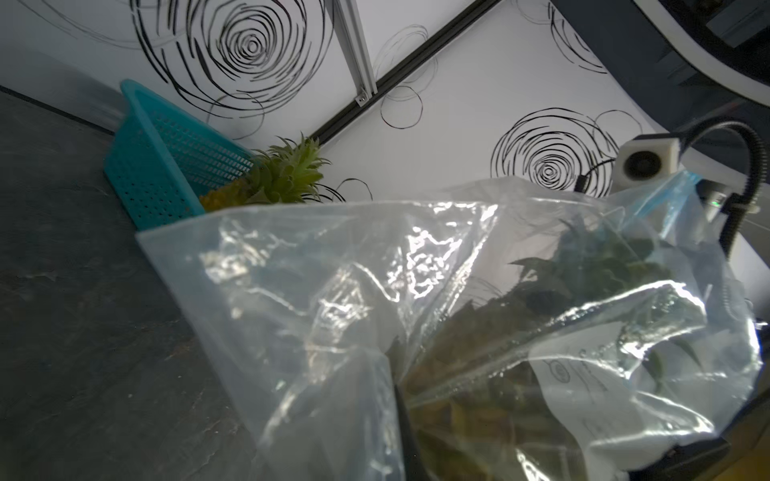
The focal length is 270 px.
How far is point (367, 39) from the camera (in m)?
0.599
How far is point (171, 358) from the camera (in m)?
0.283
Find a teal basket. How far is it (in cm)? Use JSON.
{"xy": [156, 162], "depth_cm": 30.3}
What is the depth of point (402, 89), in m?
0.764
